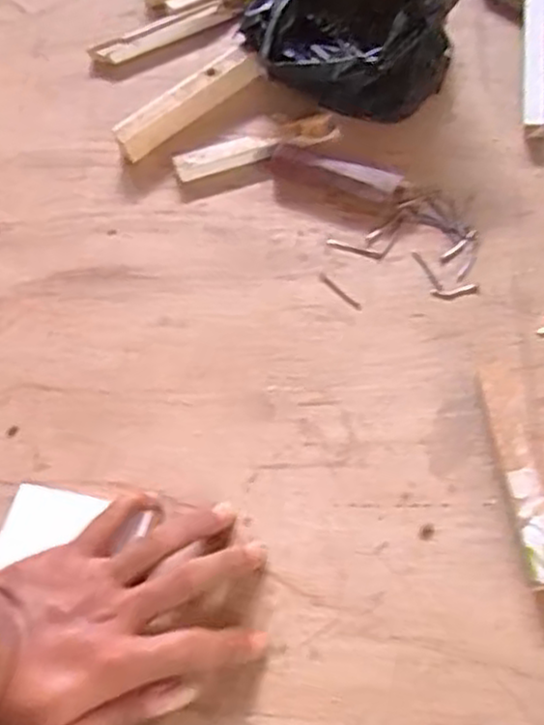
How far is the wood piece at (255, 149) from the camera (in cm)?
61.7
